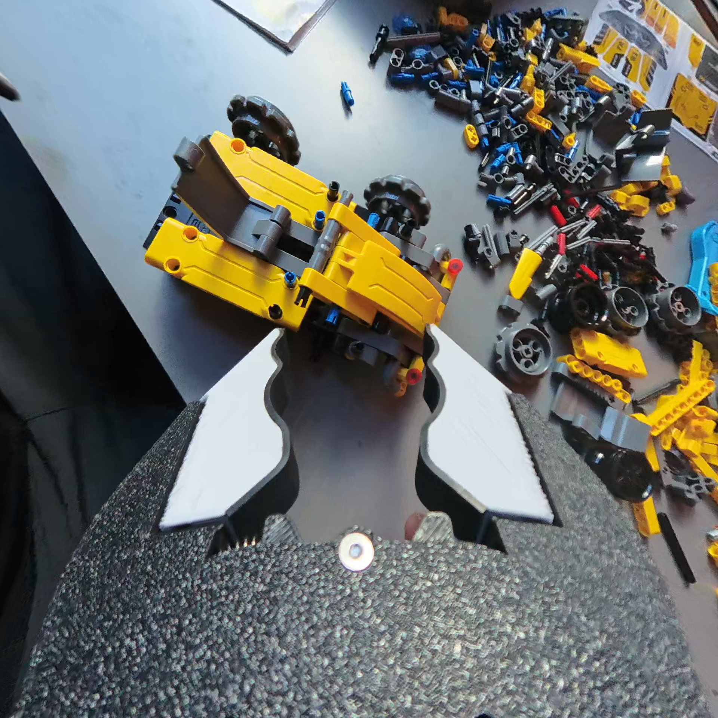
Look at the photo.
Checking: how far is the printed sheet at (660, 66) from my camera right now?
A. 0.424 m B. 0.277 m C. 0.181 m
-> B. 0.277 m
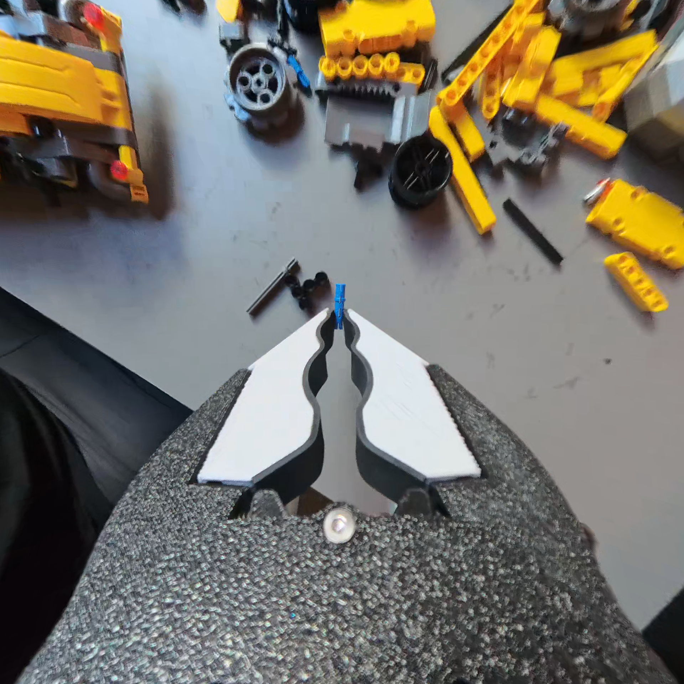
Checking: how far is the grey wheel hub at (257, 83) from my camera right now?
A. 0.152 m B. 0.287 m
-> A. 0.152 m
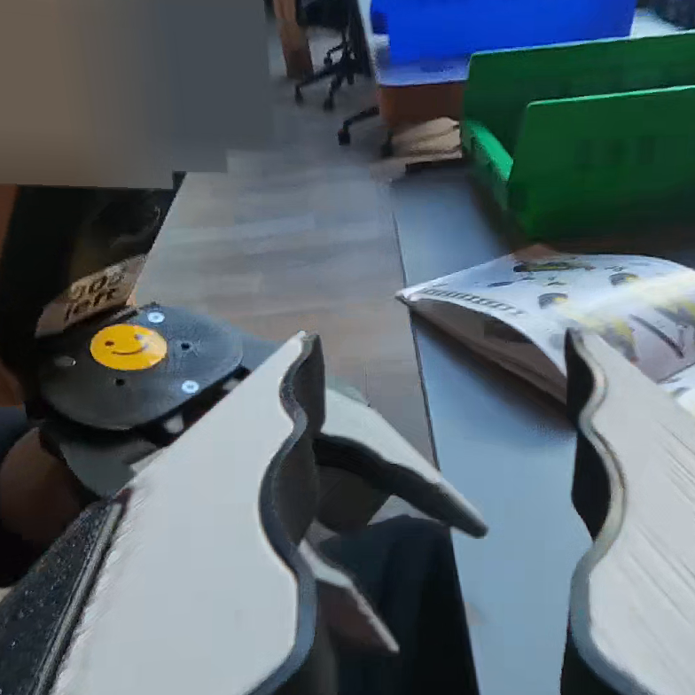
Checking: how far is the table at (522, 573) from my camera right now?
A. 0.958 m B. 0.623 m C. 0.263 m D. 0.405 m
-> C. 0.263 m
